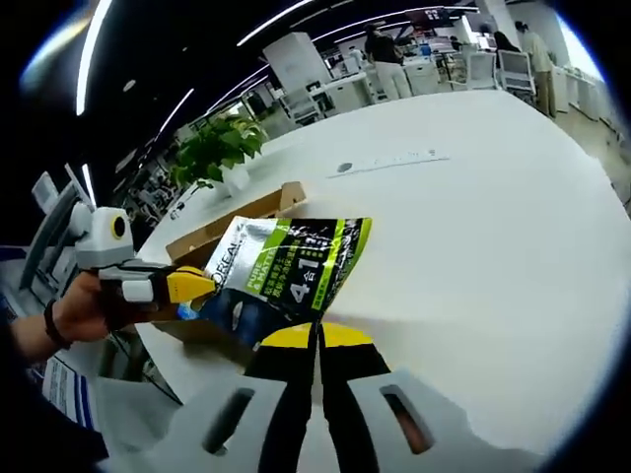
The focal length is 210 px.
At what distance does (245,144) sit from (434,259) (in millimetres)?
636

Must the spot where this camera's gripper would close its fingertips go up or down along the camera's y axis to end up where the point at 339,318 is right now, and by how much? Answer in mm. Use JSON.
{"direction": "down", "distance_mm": 49}

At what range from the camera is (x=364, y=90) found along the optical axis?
2.581m

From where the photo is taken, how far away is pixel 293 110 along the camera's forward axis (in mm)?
2909

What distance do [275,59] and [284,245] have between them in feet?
19.448

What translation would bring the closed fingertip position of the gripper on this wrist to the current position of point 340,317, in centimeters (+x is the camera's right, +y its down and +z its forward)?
(1.8, 4.8, 10.8)

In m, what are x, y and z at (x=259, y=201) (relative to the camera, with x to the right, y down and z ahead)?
(-0.127, -0.070, 0.452)

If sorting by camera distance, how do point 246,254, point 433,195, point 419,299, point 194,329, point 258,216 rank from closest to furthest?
point 246,254, point 419,299, point 194,329, point 433,195, point 258,216

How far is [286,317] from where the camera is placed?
0.448 ft

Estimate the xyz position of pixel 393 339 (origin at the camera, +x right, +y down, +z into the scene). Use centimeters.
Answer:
(8.1, 11.3, 18.7)

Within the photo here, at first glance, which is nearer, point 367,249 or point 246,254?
point 246,254

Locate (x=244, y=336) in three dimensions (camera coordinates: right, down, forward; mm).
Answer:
(-56, 81, 140)

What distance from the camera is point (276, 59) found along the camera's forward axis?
3.904 meters

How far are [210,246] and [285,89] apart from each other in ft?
18.623

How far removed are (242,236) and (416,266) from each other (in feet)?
0.670

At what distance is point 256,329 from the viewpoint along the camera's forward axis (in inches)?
5.49

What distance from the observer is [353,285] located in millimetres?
259

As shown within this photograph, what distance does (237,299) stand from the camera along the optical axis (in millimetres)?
161

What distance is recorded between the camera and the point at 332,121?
0.844m

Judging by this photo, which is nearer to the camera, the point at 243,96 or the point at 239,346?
the point at 239,346

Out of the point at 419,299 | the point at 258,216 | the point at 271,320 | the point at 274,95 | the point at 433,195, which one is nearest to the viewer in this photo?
the point at 271,320

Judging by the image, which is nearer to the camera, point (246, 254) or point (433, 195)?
point (246, 254)

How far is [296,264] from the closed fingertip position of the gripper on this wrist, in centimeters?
5.0

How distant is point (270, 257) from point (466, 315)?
0.206m

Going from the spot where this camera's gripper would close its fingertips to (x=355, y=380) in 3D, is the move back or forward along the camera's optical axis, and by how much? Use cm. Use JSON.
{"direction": "back", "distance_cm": 6.9}

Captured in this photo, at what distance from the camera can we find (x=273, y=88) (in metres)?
4.630

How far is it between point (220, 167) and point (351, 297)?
615 millimetres
